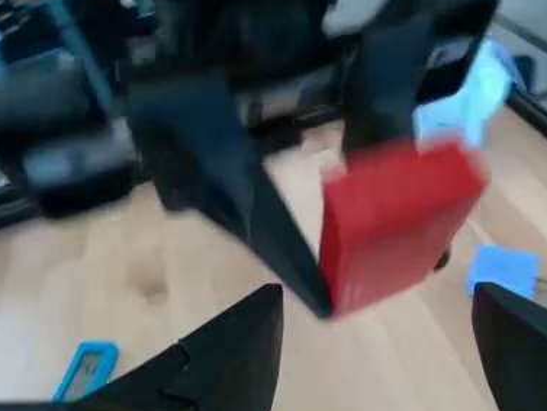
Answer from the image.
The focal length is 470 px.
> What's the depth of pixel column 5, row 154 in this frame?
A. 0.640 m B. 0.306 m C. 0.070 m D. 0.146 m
D
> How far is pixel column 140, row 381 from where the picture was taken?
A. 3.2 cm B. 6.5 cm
B
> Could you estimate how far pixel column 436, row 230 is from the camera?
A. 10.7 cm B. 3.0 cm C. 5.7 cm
A
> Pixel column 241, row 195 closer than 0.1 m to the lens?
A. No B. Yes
A
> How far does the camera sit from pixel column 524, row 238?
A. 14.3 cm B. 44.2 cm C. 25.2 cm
B
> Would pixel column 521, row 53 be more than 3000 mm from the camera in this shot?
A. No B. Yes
A
